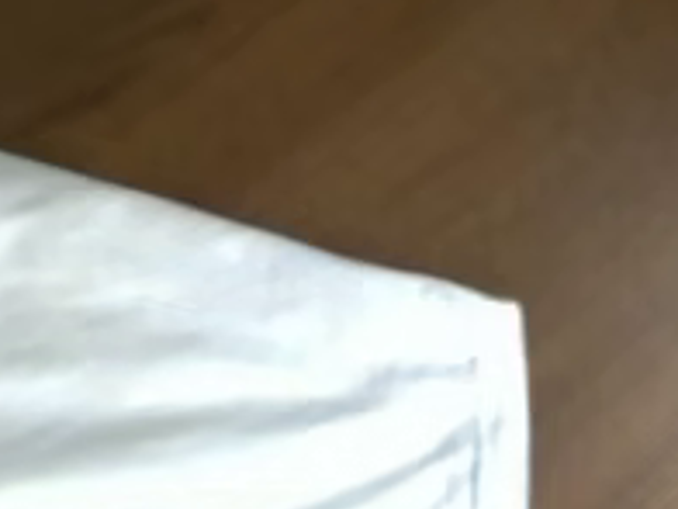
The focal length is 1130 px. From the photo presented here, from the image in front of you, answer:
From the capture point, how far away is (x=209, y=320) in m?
0.434

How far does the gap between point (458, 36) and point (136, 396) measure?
7.39 inches

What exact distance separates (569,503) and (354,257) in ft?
0.399

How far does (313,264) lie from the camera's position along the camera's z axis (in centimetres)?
43.6

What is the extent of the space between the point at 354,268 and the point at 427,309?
3.2 centimetres

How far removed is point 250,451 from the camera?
1.418 feet

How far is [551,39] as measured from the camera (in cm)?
44.3

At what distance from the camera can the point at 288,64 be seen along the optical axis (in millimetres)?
441

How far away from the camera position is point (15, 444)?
0.430 m

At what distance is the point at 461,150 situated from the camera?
0.440 metres

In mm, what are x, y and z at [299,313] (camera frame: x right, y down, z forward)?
(-16, 22, 435)

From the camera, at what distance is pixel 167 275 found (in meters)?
0.435

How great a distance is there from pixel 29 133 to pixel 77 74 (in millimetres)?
30

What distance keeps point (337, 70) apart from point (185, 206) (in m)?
0.080

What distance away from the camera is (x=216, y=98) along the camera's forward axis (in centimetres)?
44.0

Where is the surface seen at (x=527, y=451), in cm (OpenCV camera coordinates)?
(7.1, 7.3, 43.5)

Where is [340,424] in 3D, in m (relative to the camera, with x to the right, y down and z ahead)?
(0.000, 0.063, 0.433)

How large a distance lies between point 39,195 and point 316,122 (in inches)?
4.40
